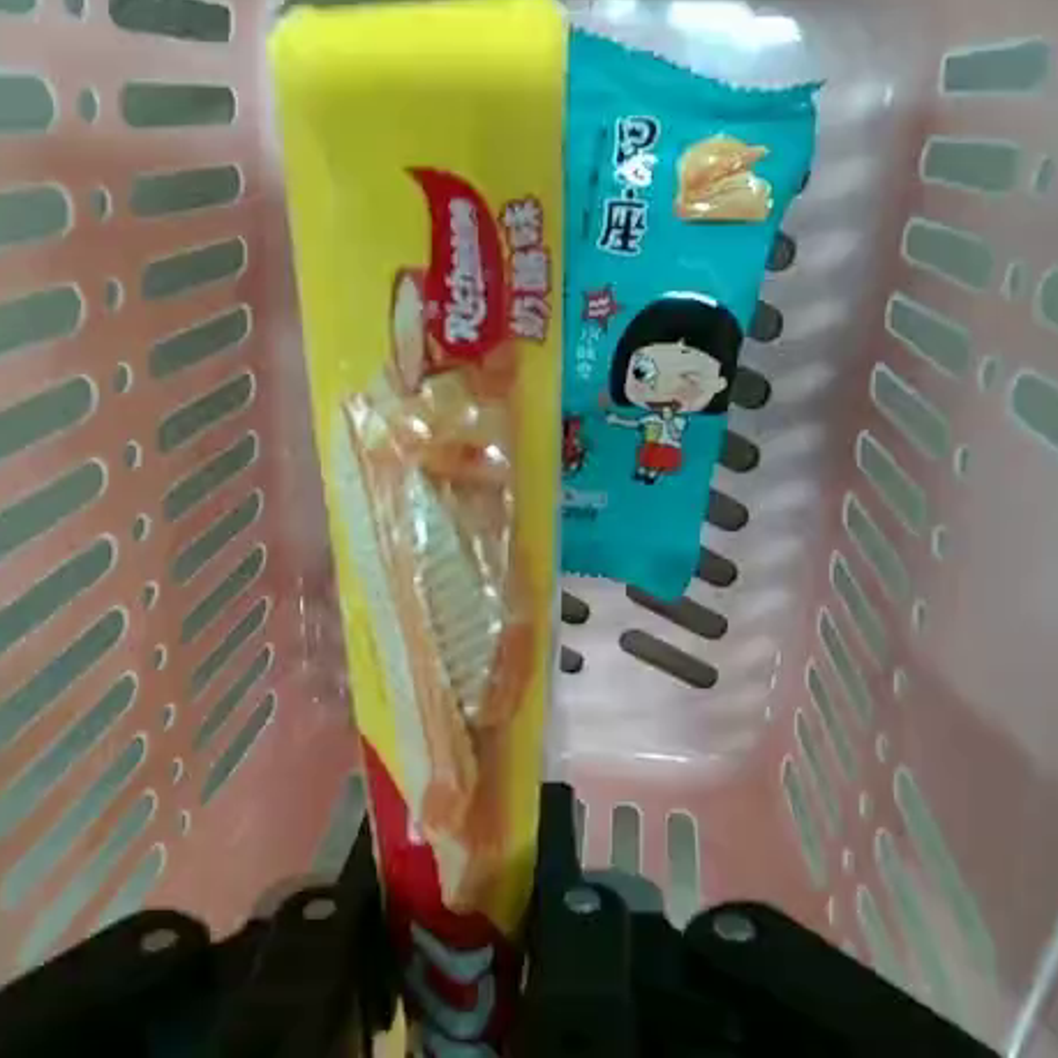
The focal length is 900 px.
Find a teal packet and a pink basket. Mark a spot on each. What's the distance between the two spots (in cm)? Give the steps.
Teal packet: pixel (687, 162), depth ≈ 18.6 cm
Pink basket: pixel (943, 712), depth ≈ 16.7 cm
Offset in the image plane ≈ 11.9 cm
Depth offset = 18.6 - 16.7 = 1.9 cm
Distance = √(offset in the image plane² + depth offset²) = √(11.9² + 1.9²) = 12.1 cm
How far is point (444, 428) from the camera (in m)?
0.090
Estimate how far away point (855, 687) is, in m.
0.213
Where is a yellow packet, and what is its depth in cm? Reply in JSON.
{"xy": [419, 105], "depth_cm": 7.4}
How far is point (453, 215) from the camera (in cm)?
7.9
